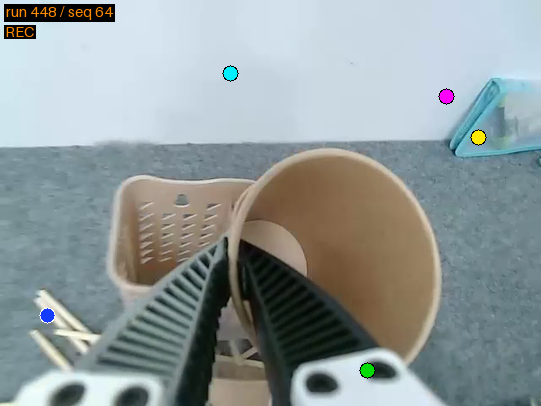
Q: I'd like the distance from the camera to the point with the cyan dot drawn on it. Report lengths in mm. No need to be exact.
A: 454 millimetres.
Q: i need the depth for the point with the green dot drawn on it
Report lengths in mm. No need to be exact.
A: 77 millimetres.
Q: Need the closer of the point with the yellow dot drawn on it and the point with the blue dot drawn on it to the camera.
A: The point with the blue dot drawn on it.
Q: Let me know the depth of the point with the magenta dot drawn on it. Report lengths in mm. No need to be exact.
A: 555 millimetres.
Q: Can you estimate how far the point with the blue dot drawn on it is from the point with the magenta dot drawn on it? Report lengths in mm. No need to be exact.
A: 567 millimetres.
